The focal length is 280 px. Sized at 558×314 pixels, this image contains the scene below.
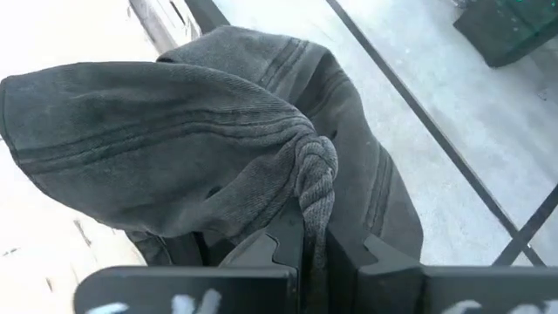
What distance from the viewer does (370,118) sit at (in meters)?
1.559

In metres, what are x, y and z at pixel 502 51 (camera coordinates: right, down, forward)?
(1.597, -0.768, 2.009)

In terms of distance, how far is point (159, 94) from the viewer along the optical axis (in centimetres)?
11.4

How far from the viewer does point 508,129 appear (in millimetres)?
1872

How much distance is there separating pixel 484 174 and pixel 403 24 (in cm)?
114.2

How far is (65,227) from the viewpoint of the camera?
0.245m

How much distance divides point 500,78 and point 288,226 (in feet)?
8.701

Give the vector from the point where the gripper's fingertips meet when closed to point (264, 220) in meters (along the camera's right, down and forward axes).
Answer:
(-0.017, 0.006, 0.005)

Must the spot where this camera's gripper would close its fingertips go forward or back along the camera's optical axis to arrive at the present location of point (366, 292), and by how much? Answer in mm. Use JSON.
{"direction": "back", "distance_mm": 55}

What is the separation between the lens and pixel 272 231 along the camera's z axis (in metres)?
0.075

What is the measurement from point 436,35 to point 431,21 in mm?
136

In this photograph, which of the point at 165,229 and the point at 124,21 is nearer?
the point at 165,229

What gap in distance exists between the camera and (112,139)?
11.5 centimetres

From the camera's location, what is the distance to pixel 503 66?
214.6 centimetres

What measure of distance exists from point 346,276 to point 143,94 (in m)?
0.100

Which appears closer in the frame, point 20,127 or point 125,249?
point 20,127

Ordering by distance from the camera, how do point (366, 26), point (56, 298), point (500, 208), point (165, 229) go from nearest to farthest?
point (165, 229) → point (56, 298) → point (500, 208) → point (366, 26)

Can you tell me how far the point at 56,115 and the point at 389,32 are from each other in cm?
214.5

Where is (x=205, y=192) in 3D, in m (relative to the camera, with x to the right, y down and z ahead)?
(-0.033, 0.015, 0.125)

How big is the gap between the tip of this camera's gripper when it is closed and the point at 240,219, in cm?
2.8

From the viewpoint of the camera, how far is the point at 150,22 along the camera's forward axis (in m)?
0.336

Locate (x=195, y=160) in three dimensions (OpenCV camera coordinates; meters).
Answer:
(-0.036, 0.001, 0.121)

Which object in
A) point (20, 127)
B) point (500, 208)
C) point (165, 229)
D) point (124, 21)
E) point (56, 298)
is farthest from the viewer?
point (500, 208)

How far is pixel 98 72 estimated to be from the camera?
0.364 feet

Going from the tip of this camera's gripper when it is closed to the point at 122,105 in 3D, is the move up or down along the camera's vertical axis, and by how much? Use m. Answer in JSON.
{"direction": "up", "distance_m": 0.040}

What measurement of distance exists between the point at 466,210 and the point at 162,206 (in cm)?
175.4

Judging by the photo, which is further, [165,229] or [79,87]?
[165,229]
